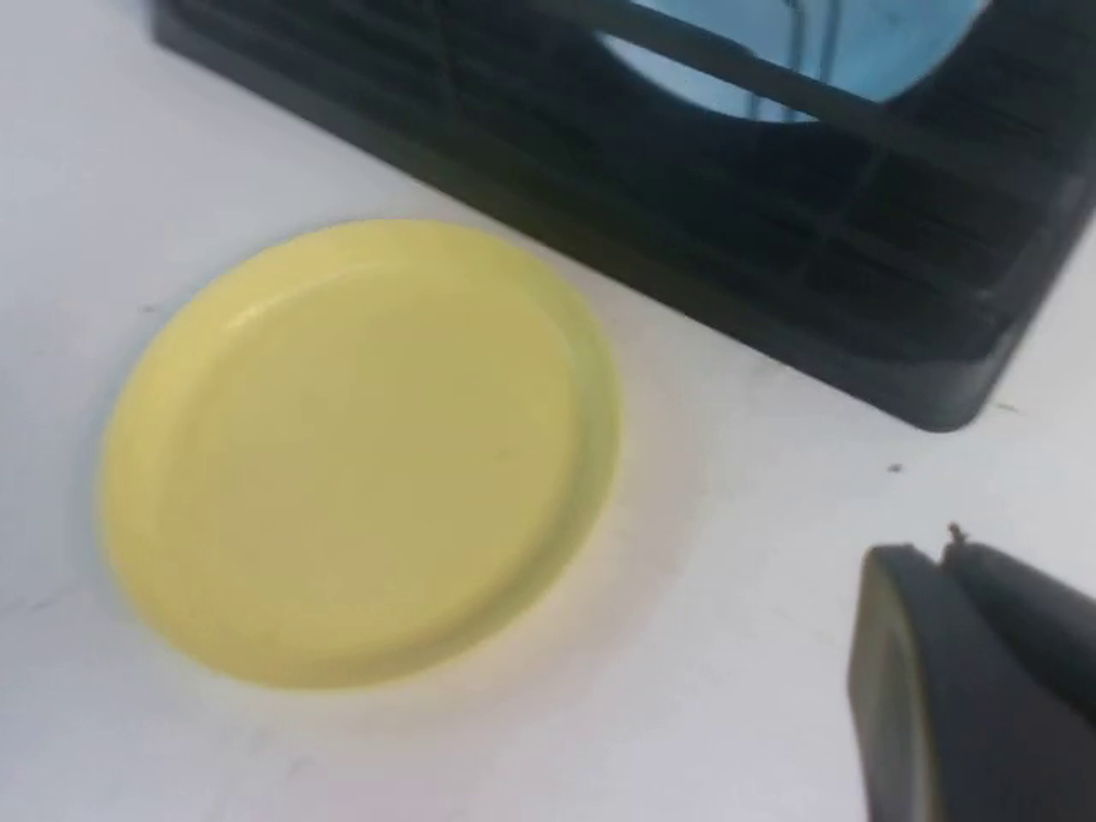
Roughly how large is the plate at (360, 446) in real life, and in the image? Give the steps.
Physical span: about 19.4 cm
Opposite edges: (116, 574), (600, 332)
Span in the image = sqrt((600 - 116)^2 + (574 - 332)^2) = 541 px
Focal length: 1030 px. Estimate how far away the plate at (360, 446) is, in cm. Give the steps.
Depth = focal length * physical span / span in the image = 1030 * 19.4 / 541 = 36.9 cm
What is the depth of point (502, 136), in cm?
42.6
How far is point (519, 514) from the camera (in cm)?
37.1
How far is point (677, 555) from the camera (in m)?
0.360
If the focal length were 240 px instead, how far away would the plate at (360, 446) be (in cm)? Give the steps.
Depth = focal length * physical span / span in the image = 240 * 19.4 / 541 = 8.6 cm
